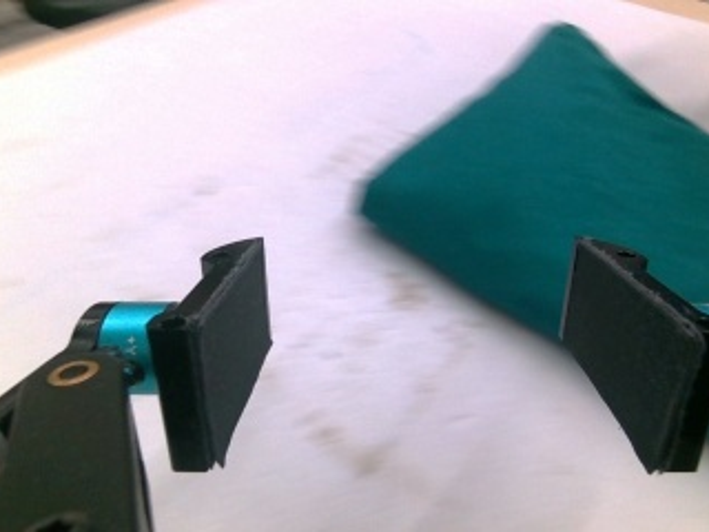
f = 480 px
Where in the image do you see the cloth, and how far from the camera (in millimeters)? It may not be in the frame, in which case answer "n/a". (623, 189), 241 mm
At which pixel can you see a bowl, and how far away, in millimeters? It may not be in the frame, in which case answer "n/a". n/a
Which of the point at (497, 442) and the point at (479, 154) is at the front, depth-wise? the point at (497, 442)
